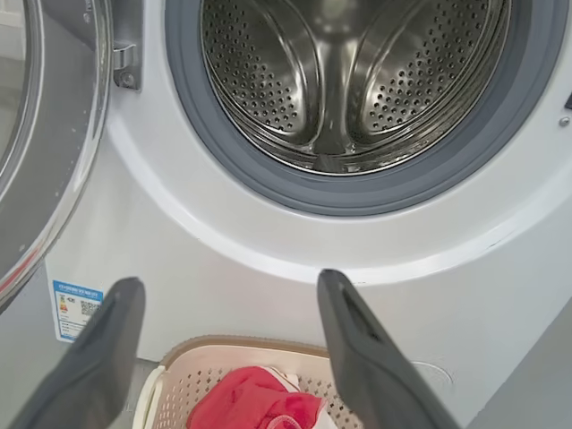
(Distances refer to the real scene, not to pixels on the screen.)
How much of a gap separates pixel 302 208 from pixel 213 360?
19.9 cm

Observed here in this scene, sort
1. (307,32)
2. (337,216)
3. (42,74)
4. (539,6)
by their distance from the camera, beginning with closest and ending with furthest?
(42,74) → (539,6) → (337,216) → (307,32)

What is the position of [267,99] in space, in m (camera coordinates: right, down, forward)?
(-0.030, -0.180, 0.689)

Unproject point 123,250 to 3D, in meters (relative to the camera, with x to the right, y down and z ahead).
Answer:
(-0.175, 0.039, 0.456)

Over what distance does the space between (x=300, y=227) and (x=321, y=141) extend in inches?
11.15

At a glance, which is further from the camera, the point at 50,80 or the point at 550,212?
the point at 550,212

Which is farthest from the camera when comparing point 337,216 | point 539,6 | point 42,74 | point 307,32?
point 307,32

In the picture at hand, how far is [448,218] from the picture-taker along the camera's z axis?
17.62 inches

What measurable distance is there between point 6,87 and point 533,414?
76.7cm

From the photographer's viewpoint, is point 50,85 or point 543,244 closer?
point 50,85

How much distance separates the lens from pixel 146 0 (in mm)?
342

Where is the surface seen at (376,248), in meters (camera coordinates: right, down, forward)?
(0.093, 0.036, 0.470)

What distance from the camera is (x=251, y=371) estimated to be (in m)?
0.473

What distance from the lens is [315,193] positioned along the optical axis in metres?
0.440

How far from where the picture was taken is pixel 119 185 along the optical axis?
1.353ft

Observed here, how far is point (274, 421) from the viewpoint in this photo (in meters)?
0.389

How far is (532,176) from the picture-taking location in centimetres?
41.8

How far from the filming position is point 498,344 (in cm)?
51.7

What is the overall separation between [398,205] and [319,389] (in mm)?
237

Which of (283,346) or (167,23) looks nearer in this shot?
(167,23)

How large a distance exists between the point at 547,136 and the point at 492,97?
0.060 m

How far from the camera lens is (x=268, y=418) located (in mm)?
394

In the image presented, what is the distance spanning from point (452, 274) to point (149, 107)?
1.125 feet
